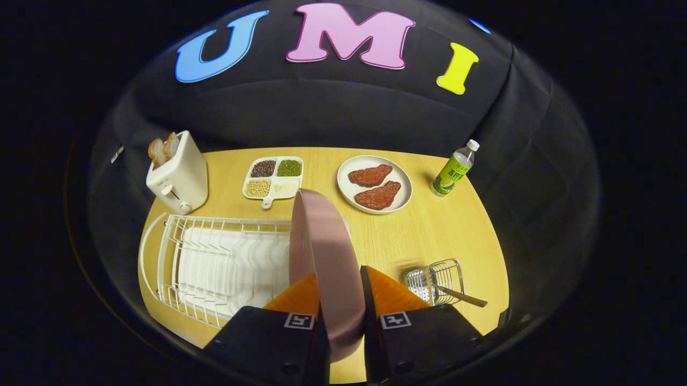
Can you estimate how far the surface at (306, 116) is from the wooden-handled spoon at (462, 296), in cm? 65.4 cm
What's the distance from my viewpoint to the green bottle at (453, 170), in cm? 39.4 cm
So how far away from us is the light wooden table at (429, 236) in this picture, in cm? 38.4 cm
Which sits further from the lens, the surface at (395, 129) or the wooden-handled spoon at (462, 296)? the surface at (395, 129)
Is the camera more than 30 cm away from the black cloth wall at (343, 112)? yes
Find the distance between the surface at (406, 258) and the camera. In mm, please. 342 mm
